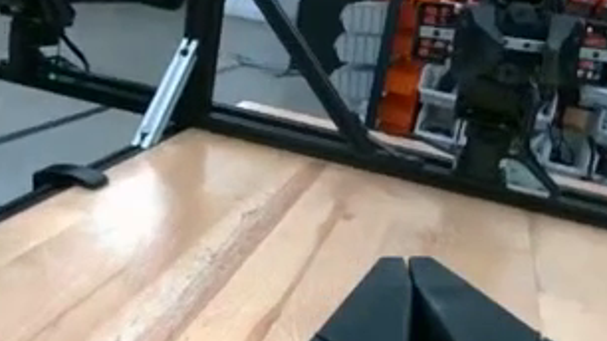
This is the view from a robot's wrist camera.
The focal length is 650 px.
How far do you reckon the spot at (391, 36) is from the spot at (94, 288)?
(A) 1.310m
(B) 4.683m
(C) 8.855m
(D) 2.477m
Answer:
(D) 2.477m
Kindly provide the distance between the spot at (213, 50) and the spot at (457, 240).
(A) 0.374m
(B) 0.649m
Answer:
(A) 0.374m
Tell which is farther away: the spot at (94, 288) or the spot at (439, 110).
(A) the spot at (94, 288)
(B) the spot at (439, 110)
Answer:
(B) the spot at (439, 110)
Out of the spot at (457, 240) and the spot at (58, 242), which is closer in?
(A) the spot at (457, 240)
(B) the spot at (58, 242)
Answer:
(B) the spot at (58, 242)
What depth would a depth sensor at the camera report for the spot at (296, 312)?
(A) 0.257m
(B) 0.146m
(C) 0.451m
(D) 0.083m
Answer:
(C) 0.451m
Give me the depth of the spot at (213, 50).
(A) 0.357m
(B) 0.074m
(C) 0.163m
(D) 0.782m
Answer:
(D) 0.782m
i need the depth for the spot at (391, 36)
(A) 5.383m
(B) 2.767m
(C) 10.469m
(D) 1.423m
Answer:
(B) 2.767m
